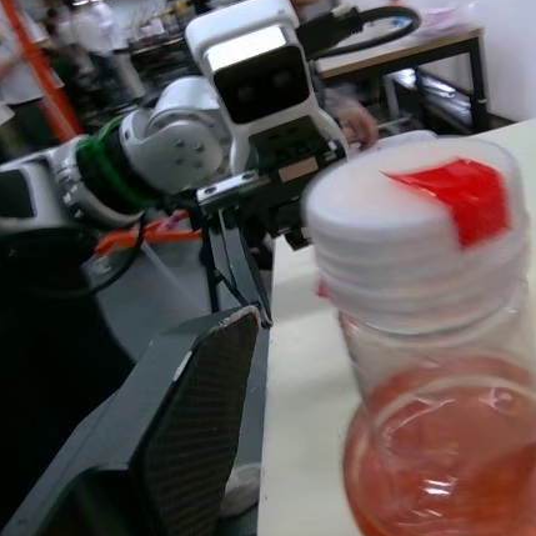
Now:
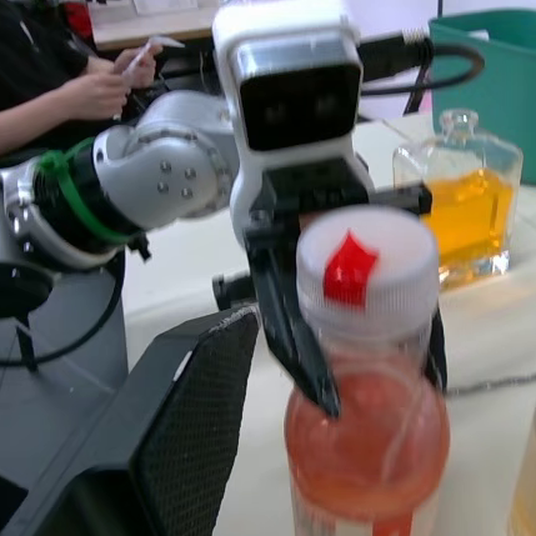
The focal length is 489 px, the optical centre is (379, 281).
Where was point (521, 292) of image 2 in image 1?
out of view
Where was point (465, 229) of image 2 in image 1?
out of view
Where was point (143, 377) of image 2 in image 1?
on the gripper
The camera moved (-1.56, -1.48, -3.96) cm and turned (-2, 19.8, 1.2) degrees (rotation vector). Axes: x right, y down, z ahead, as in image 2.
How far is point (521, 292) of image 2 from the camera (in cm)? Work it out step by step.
Match in image 1: out of view, so can't triangulate
Depth by eye ≈ 41.5 cm
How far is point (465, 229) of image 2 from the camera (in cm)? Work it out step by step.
Match in image 1: out of view, so can't triangulate
Depth by eye ≈ 39.0 cm
